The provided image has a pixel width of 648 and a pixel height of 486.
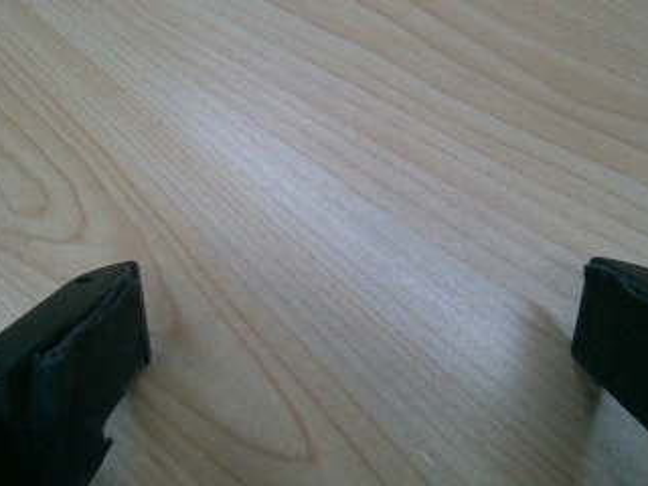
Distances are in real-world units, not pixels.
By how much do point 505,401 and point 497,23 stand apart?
4.74 inches

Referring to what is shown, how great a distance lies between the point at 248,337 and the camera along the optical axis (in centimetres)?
9.6

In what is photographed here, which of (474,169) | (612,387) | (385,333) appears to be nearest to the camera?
(612,387)

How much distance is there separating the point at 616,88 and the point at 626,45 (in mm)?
21

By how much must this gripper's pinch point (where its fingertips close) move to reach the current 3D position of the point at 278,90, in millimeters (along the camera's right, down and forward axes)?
(-21, -52, 18)

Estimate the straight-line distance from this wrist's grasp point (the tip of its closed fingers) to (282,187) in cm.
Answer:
2.8

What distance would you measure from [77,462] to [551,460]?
0.08m

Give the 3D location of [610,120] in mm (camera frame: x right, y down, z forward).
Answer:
(82, -35, 126)

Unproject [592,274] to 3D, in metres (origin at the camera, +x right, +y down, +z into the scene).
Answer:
(0.048, 0.006, 0.078)

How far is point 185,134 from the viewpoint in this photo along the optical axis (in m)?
0.12

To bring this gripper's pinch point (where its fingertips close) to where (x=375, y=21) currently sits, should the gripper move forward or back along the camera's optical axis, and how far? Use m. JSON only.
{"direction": "forward", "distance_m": 0.032}

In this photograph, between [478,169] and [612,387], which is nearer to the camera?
[612,387]

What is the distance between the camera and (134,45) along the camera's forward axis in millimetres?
138

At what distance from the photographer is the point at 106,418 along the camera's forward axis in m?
0.07

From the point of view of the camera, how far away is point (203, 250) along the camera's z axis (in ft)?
0.35

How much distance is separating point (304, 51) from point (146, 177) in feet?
0.21

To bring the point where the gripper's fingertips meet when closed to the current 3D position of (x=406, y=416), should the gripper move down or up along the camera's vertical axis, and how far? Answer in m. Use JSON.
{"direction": "down", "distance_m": 0.029}

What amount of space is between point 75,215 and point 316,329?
0.221 ft

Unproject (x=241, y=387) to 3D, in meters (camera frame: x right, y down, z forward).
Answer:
(-0.017, 0.030, 0.091)

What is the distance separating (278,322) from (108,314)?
0.04 m

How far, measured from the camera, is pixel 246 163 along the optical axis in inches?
4.62

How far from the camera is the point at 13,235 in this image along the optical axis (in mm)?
107

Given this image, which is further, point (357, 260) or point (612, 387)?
point (357, 260)

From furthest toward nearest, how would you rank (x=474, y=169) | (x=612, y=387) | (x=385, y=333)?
(x=474, y=169) → (x=385, y=333) → (x=612, y=387)

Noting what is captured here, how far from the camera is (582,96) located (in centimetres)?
13.0

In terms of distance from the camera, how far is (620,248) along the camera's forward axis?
107mm
